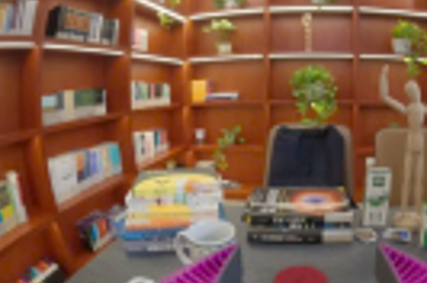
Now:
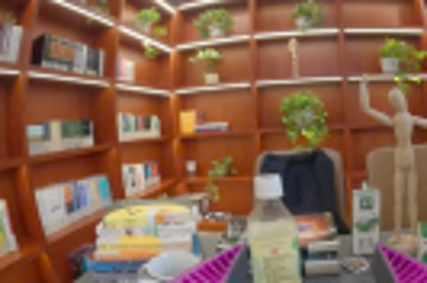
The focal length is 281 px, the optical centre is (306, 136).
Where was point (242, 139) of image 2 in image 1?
[251, 109]
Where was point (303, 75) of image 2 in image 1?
[315, 50]
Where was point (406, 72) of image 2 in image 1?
[416, 54]
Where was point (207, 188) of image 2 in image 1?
[214, 156]
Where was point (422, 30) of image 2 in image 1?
out of view
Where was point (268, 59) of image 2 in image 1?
[281, 32]
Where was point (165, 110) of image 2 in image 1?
[176, 79]
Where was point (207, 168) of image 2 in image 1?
[216, 136]
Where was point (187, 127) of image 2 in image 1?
[198, 95]
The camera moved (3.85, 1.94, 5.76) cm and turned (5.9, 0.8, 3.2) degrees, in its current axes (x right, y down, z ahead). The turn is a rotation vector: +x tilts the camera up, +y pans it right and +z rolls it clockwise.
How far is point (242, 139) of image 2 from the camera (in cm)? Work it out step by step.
In image 1: (251, 109)
Lens distortion: small
With the camera's turn undone = (251, 109) rotated by (-5.9, -0.8, -3.2) degrees = (247, 141)
Parallax in x = 247 - 242 = 5 px, too small to triangulate
Depth by eye ≈ 265.0 cm
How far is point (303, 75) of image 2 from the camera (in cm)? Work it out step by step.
In image 1: (315, 50)
Lens distortion: small
With the camera's turn undone = (315, 50) rotated by (-5.9, -0.8, -3.2) degrees = (307, 81)
Parallax in y = 81 - 75 = 6 px, too small to triangulate
Depth by eye ≈ 252.5 cm
